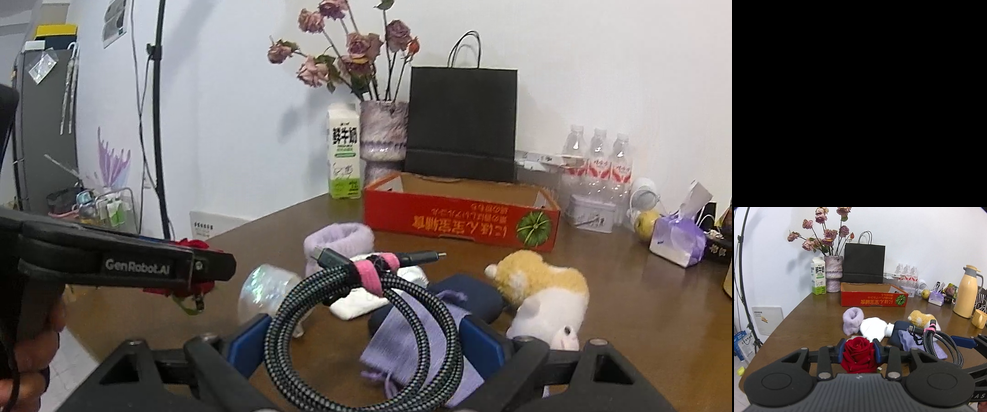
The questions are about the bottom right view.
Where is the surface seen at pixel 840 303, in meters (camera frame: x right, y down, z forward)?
(-0.100, -0.031, 0.578)

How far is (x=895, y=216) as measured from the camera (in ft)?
2.186

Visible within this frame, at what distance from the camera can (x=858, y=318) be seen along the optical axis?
1.082 ft

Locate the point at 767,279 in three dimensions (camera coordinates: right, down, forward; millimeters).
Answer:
(-804, -271, 763)

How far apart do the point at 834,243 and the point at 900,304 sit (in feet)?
1.980

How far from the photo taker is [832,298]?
0.645 meters

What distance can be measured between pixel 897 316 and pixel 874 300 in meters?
0.133

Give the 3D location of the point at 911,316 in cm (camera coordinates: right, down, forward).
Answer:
(16.7, 2.2, 36.7)

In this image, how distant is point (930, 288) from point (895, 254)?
0.437 metres

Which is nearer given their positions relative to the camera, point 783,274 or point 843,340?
point 843,340

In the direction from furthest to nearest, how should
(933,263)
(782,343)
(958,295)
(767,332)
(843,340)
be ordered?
(767,332), (933,263), (958,295), (782,343), (843,340)

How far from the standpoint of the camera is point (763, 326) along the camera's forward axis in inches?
36.12

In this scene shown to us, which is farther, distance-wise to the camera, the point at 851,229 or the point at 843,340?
the point at 851,229

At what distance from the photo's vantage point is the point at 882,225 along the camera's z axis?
2.286 ft

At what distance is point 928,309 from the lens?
58.7cm

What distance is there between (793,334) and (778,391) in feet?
1.053

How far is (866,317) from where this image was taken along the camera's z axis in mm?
452

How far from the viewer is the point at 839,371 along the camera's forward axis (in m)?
0.211

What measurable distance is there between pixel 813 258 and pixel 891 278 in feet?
1.670

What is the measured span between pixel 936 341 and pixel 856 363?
31.2 cm

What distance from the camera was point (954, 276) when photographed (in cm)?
87.2

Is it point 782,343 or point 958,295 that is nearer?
point 782,343

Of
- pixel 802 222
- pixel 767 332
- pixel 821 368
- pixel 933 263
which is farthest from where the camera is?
pixel 767 332
